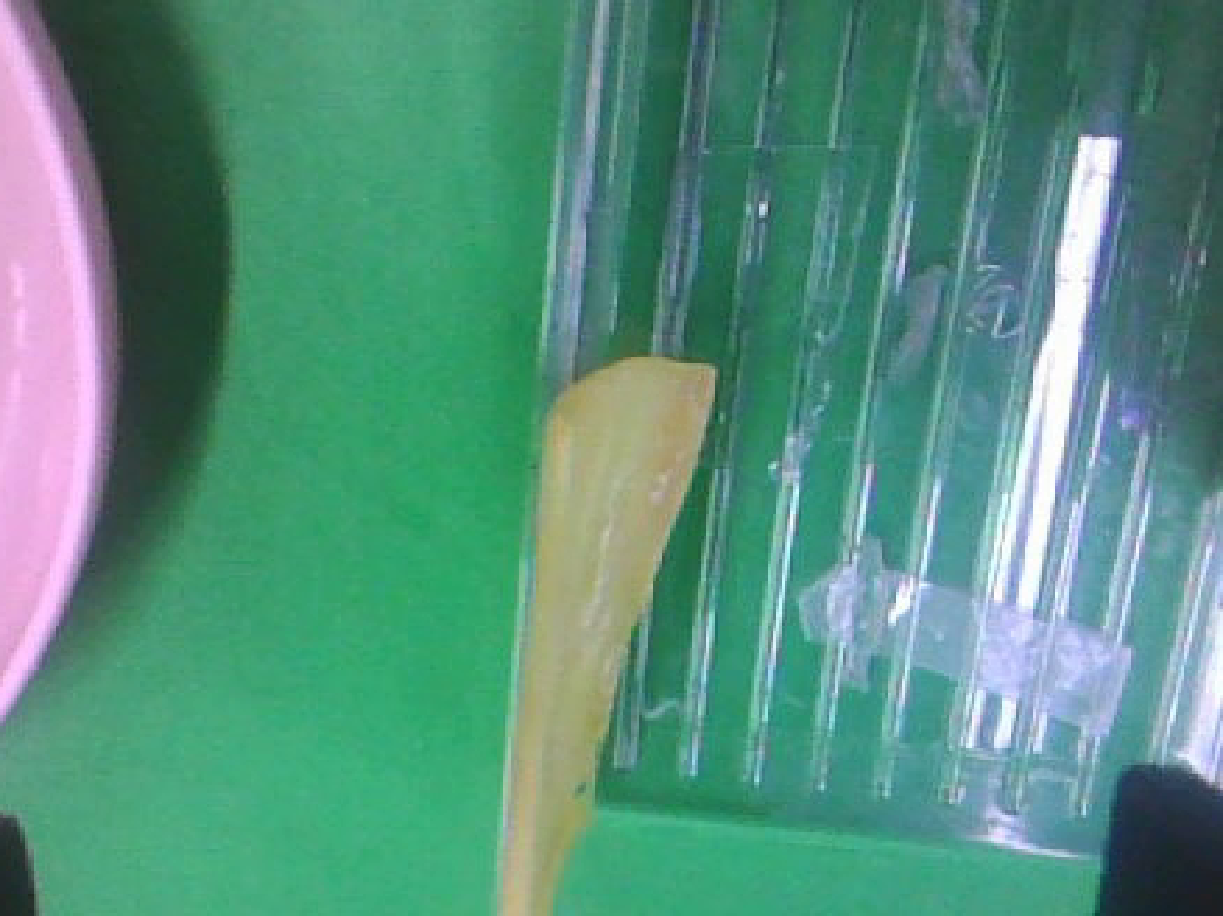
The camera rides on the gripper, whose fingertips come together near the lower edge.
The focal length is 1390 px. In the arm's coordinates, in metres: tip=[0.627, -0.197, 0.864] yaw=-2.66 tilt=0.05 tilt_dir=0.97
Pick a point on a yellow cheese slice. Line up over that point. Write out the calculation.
Yellow cheese slice: at (582, 607)
Going straight down, the gripper lands at: (553, 604)
Offset right in the picture ≈ 0.004 m
Offset up in the picture ≈ -0.004 m
Picture right, in the arm's axes = (cos(yaw), sin(yaw)) = (cos(-2.66), sin(-2.66)) = (-0.886, -0.463)
Picture up, in the arm's axes = (-sin(yaw), cos(yaw)) = (0.463, -0.886)
Move = offset right × picture right + offset up × picture up = 0.004 × (-0.886, -0.463) + (-0.004) × (0.463, -0.886) = (-0.005, 0.002) m
New position = tip + move = (0.627, -0.197) + (-0.005, 0.002) = (0.622, -0.195) m
Length of the move = √((-0.005)² + 0.002²) = 0.005 m
Lined up already (within 0.02 m)? 0.005 < 0.02, so yes
